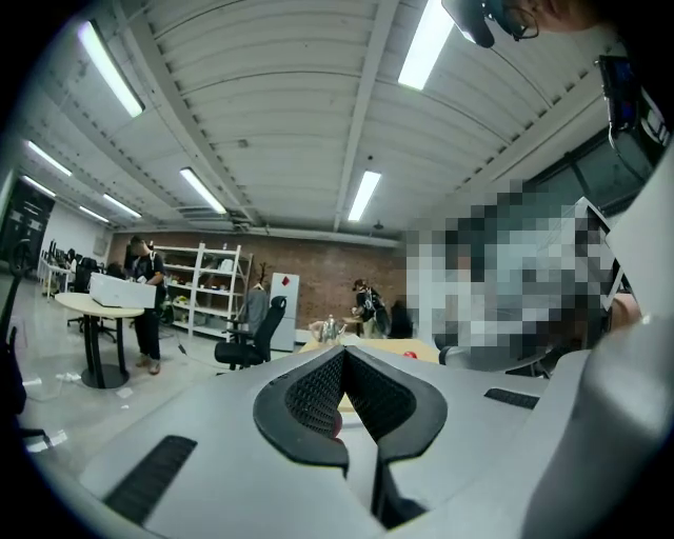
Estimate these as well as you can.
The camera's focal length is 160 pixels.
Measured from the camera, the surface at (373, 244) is 381.8 centimetres away.
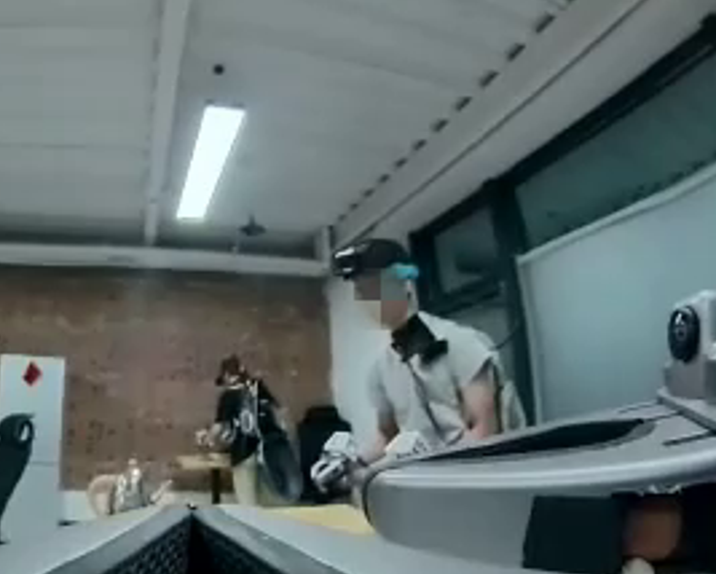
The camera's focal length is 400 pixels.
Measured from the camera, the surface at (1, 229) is 287.3 centimetres away.
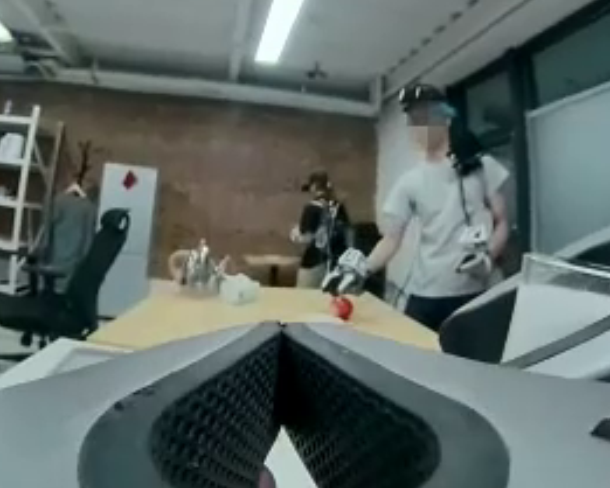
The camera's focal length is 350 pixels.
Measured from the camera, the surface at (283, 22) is 218.5 centimetres away.
